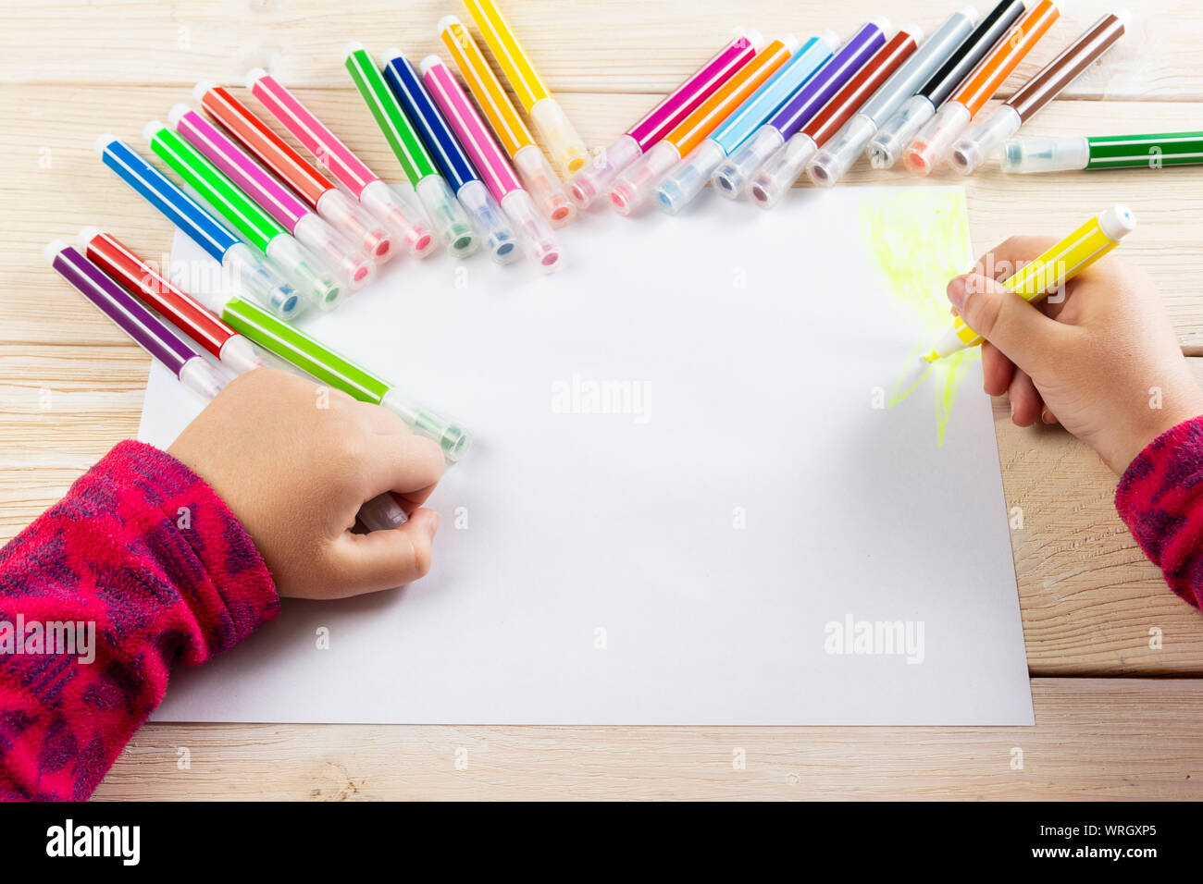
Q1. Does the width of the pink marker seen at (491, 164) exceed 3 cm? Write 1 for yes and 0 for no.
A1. 0

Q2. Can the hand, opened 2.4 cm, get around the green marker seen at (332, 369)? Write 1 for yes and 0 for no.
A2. 1

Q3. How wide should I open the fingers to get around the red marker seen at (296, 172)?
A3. 1.2 cm

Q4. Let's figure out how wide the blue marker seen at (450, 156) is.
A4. 1.1 cm

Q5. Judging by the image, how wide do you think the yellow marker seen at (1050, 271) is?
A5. 1.1 cm

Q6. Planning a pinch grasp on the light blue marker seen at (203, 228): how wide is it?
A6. 1.2 cm

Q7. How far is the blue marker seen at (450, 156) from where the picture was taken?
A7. 52.6 cm

